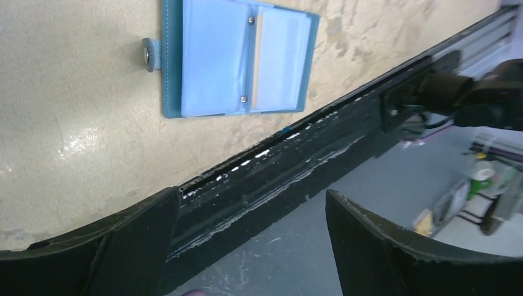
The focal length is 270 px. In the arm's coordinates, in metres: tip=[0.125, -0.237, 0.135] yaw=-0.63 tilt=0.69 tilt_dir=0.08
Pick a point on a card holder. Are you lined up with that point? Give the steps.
Card holder: pixel (231, 55)
Going straight down, the gripper lands at: (183, 128)
Error right in the picture ≈ 0.047 m
Error up in the picture ≈ 0.064 m
Picture right, in the arm's axes = (cos(yaw), sin(yaw)) = (cos(-0.63), sin(-0.63)) = (0.808, -0.589)
Picture up, in the arm's axes = (-sin(yaw), cos(yaw)) = (0.589, 0.808)
Move = error right * picture right + error up * picture up = 0.047 * (0.808, -0.589) + 0.064 * (0.589, 0.808) = (0.076, 0.024) m
Goal = tip + move = (0.125, -0.237) + (0.076, 0.024) = (0.201, -0.213) m
Length of the move = sqrt(0.076^2 + 0.024^2) = 0.080 m
Lined up (within 0.02 m)? 0.080 >= 0.02, so no
